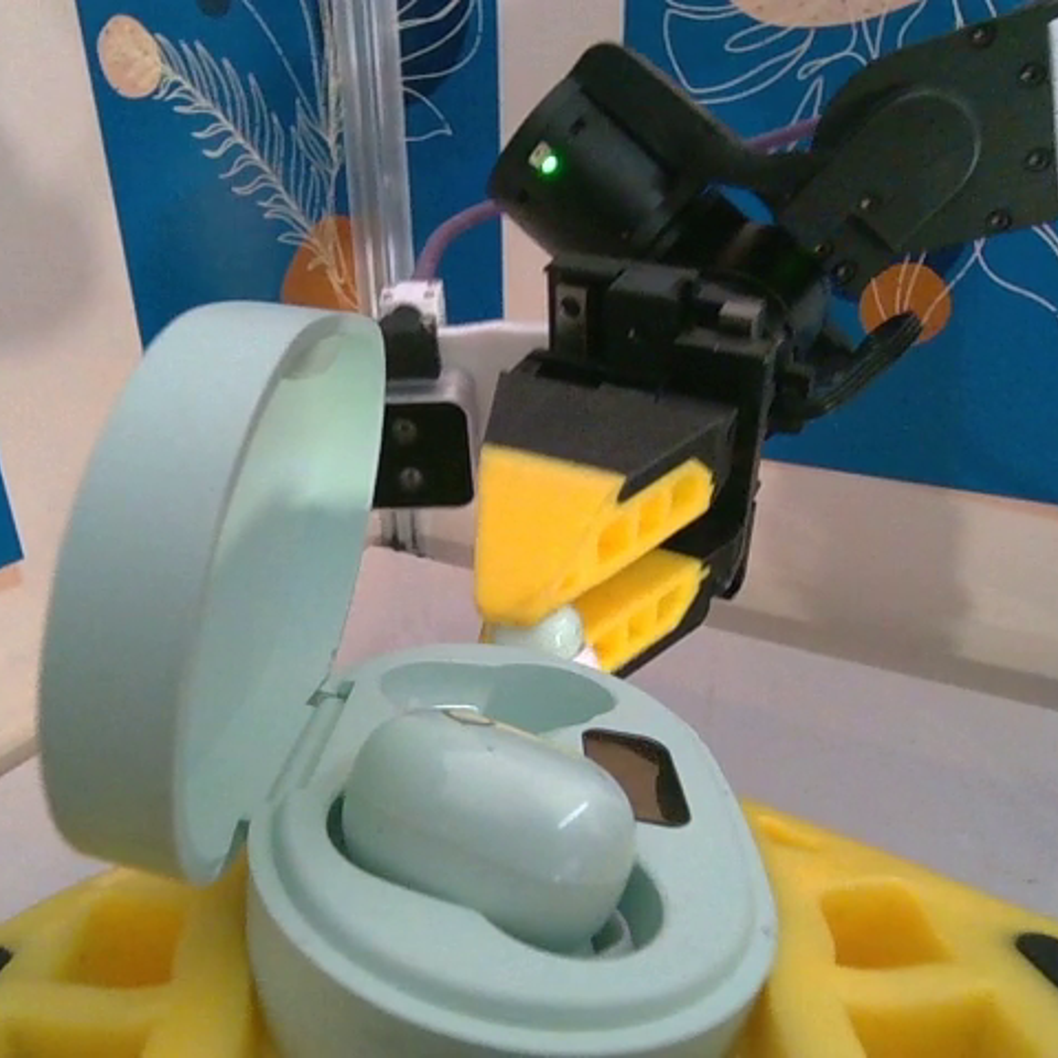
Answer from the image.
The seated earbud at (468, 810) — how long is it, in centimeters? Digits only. 2.2
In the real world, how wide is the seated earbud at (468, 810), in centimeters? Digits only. 1.3
